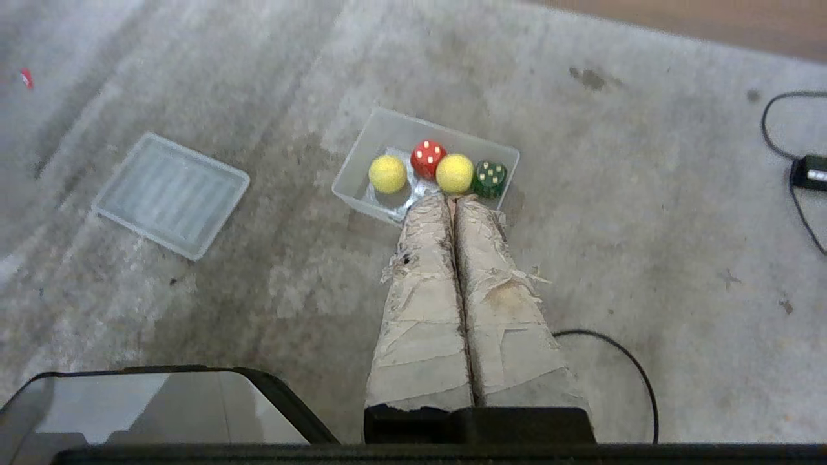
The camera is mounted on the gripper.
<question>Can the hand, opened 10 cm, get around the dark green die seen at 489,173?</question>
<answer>Yes</answer>
